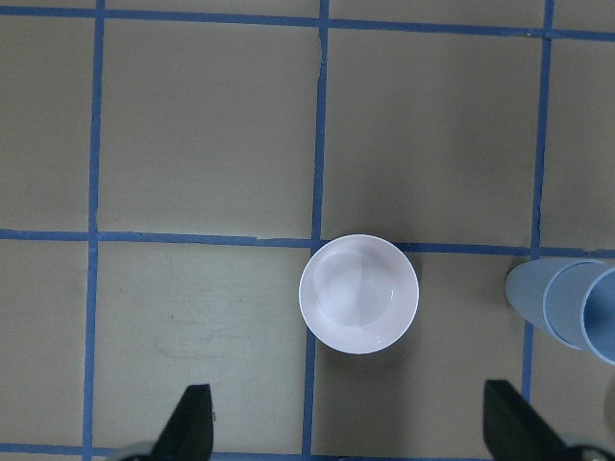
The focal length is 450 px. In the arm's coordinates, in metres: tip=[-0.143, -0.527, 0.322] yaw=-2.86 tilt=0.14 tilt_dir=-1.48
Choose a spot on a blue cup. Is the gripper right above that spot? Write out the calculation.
Blue cup: pixel (581, 293)
Going straight down, the gripper lands at: (317, 291)
Error right in the image ≈ 0.201 m
Error up in the image ≈ 0.010 m
Image right, in the arm's axes = (cos(yaw), sin(yaw)) = (cos(-2.86), sin(-2.86)) = (-0.961, -0.278)
Image up, in the arm's axes = (-sin(yaw), cos(yaw)) = (0.278, -0.961)
Move = error right * image right + error up * image up = 0.201 * (-0.961, -0.278) + 0.010 * (0.278, -0.961) = (-0.190, -0.065) m
Goal = tip + move = (-0.143, -0.527) + (-0.190, -0.065) = (-0.333, -0.592) m
Distance to move = sqrt((-0.190)^2 + (-0.065)^2) = 0.201 m
Lined up (within 0.02 m)? 0.201 >= 0.02, so no
